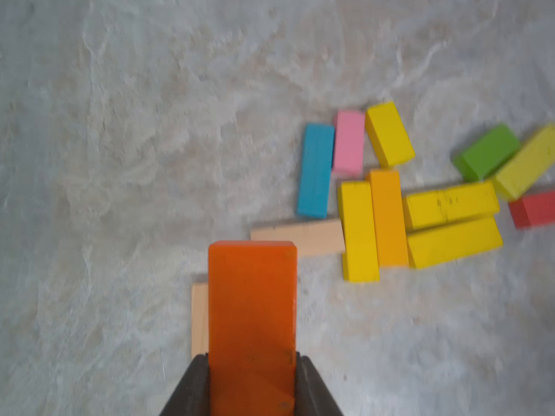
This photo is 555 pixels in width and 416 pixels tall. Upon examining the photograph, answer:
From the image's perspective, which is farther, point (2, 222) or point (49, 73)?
point (49, 73)

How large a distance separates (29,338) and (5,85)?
0.804ft

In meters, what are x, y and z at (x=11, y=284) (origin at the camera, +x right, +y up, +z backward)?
(-0.248, -0.066, -0.212)

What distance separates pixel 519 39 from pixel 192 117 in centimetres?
38.5

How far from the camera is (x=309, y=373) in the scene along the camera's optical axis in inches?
3.06

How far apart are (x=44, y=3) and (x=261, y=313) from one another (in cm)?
40.7

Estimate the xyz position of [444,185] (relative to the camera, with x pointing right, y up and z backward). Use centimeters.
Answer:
(17.2, 2.1, -28.4)

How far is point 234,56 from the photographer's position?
285mm

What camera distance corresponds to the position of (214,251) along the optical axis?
0.248 feet

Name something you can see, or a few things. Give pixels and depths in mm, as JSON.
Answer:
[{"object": "orange block", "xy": [251, 317], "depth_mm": 77}, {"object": "plain wood block", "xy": [199, 321], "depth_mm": 223}]

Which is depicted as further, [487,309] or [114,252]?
[487,309]

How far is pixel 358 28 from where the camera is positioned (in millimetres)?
311

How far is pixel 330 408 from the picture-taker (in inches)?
2.51

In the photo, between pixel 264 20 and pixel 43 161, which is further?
pixel 264 20

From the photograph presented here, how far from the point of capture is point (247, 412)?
0.251 feet

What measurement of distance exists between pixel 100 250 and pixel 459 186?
365 mm

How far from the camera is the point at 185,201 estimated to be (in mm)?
246

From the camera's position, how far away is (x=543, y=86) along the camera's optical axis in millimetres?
322
